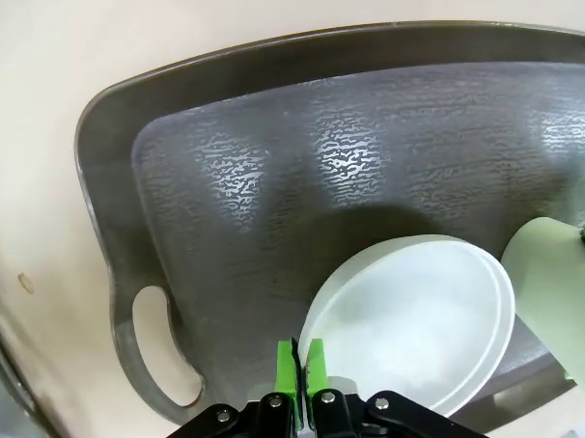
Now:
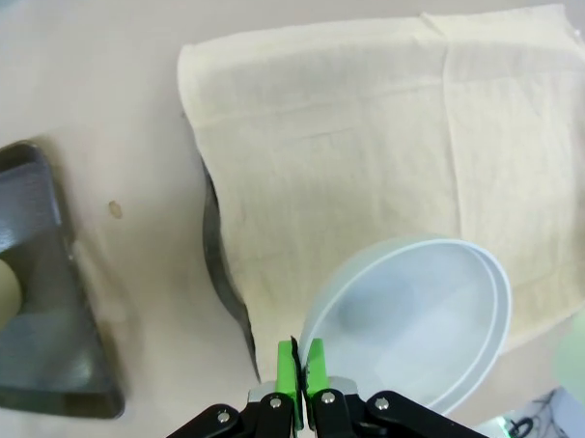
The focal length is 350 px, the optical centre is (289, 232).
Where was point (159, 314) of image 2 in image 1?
[99, 393]
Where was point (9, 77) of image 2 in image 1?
out of view
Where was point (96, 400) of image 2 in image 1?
out of view
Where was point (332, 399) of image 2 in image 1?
on the gripper
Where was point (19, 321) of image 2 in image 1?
out of view
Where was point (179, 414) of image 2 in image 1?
out of view
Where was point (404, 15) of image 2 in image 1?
out of view
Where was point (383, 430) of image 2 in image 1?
on the gripper
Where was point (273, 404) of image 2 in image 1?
on the gripper
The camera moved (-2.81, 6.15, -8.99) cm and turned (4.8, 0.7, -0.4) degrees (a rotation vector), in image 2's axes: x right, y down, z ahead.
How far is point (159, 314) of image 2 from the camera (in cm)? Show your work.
In image 1: (99, 393)
Lens distortion: too large to triangulate
Estimated depth ≈ 28.7 cm
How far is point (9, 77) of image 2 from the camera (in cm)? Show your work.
In image 1: out of view, so can't triangulate
Estimated depth ≈ 21.5 cm
